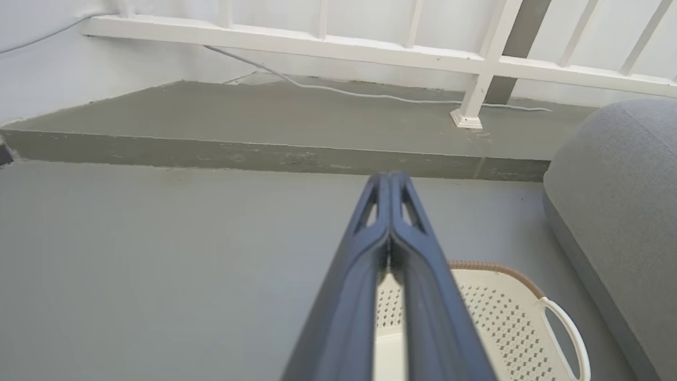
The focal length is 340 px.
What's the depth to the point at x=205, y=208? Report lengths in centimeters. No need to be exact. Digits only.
69
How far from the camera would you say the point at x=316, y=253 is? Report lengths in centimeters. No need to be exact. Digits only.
63
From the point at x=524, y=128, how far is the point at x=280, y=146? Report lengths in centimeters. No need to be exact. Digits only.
65
